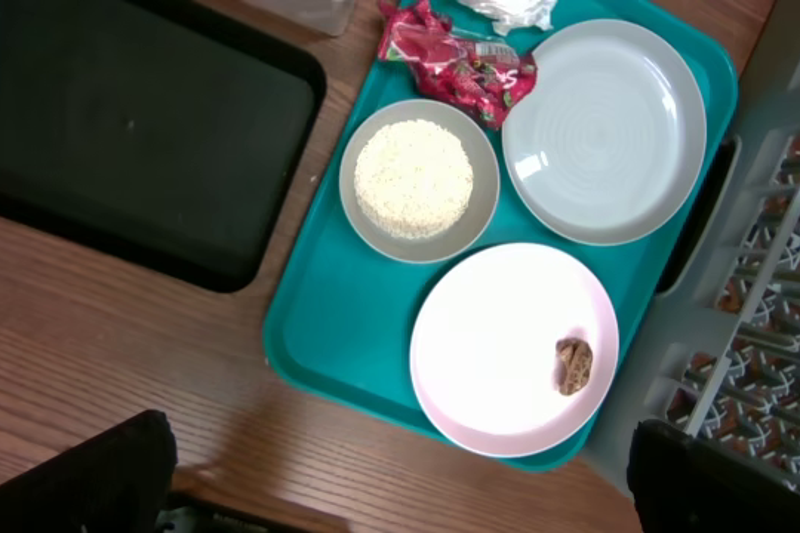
Since the black tray at (123, 110) won't move, the teal tray at (350, 293) must go to the left in the image to meet it.
If the black tray at (123, 110) were picked up and set down at the pale pink round plate at (522, 296), it would have traveled across the image to the right.
The small brown food scrap is the target; the vertical direction the black tray at (123, 110) needs to travel in the image is down.
Left/right direction to push the small brown food scrap to the black tray at (123, 110): left.
Sliding the teal tray at (350, 293) over to the black tray at (123, 110) would move it in the image in this vertical direction: up.
